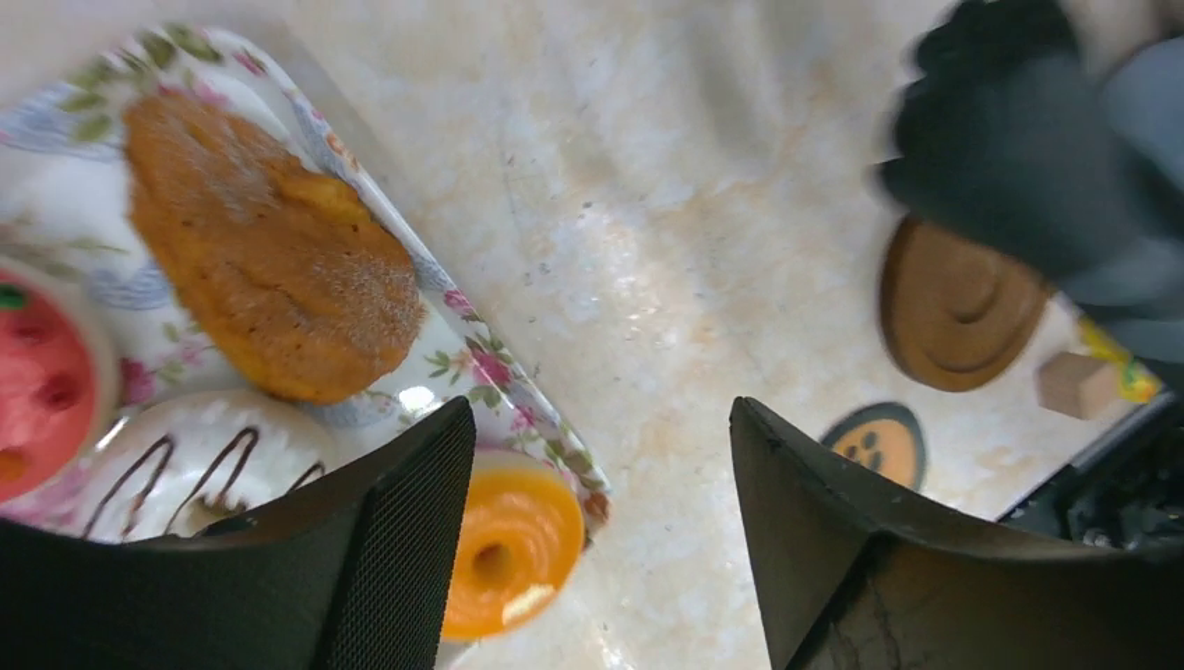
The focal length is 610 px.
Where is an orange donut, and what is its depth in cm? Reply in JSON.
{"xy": [520, 545], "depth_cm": 20.3}
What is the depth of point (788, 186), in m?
0.25
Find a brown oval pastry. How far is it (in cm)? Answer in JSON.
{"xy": [289, 271], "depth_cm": 16.8}
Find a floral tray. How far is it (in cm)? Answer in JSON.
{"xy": [67, 231], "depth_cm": 16.6}
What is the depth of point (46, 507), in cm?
17.7
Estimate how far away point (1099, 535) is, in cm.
37.7
